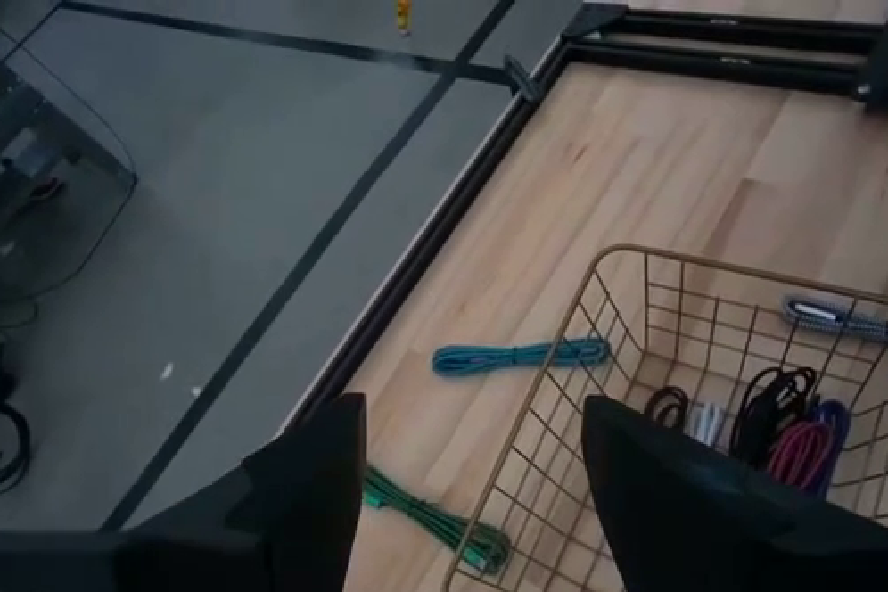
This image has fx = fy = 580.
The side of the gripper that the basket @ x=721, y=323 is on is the right.
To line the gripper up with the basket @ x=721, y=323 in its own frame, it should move 9.1 inches to the right and 4.2 inches down.
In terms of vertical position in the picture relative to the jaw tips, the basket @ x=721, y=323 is further up.
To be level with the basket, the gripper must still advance 14.0 inches.
